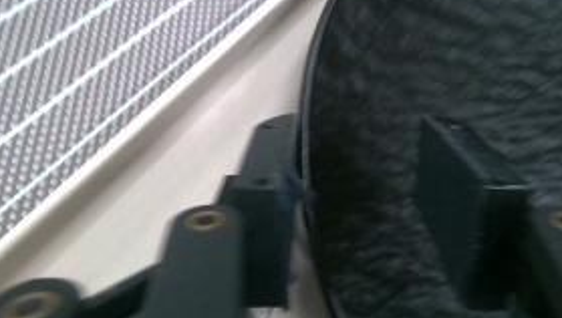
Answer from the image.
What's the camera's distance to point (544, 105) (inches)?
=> 6.1 inches
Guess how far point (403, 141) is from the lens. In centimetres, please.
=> 12.8 centimetres
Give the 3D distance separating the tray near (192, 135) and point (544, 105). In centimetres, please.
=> 12.8 centimetres
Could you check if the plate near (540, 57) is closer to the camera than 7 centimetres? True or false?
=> False
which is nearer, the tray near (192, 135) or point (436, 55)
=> The tray near (192, 135)
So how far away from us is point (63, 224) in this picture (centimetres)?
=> 10.5 centimetres
